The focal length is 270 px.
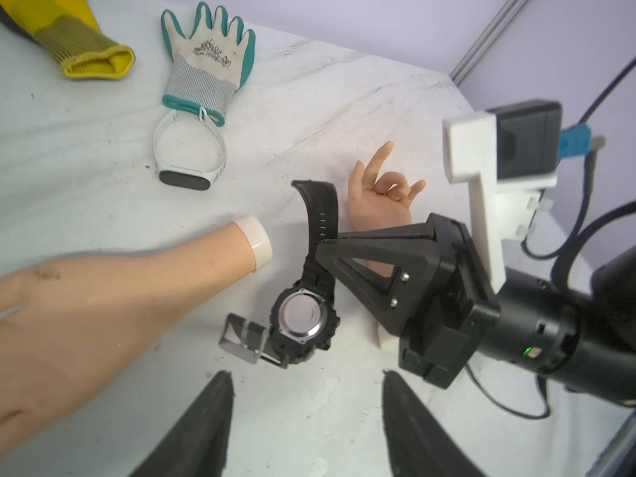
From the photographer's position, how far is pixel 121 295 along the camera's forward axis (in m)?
0.181

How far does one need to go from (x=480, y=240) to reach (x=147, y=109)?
0.343 m

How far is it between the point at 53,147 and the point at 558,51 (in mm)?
885

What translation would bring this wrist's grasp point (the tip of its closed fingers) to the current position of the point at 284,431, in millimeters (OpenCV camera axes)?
(-23, 89, 111)

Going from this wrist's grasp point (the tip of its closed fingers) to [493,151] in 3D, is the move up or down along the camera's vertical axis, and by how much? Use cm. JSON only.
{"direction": "up", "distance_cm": 8.9}

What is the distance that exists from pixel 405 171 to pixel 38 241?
438mm

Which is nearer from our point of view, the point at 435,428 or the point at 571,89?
the point at 435,428

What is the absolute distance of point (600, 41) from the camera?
0.532 metres

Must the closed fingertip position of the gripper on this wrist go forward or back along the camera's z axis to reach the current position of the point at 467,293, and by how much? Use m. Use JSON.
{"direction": "forward", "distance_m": 0.046}

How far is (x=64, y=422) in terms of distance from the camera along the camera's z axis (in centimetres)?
16.5

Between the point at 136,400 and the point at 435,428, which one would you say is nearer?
the point at 435,428

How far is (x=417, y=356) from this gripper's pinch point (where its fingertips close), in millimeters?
93

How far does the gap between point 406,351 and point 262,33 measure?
0.515 m

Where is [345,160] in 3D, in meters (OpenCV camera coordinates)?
(0.039, -0.106, 0.388)

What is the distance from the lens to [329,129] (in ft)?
1.334

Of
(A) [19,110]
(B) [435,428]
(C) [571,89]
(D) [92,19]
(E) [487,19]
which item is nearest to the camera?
(B) [435,428]

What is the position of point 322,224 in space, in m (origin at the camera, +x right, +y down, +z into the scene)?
(0.003, -0.009, 0.193)

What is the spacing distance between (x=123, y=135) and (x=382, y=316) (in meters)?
0.295

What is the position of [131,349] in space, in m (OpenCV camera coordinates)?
(-0.126, 0.070, 0.178)

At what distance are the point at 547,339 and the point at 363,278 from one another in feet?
0.360

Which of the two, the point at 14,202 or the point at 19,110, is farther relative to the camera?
the point at 19,110

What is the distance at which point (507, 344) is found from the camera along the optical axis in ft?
0.536

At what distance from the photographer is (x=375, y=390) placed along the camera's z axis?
9.85 inches

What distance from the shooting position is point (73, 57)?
250 millimetres

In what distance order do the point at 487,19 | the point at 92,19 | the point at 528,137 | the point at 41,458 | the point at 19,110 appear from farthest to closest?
1. the point at 487,19
2. the point at 92,19
3. the point at 19,110
4. the point at 41,458
5. the point at 528,137

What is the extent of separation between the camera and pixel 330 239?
197 millimetres

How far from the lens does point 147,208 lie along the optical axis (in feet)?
0.796
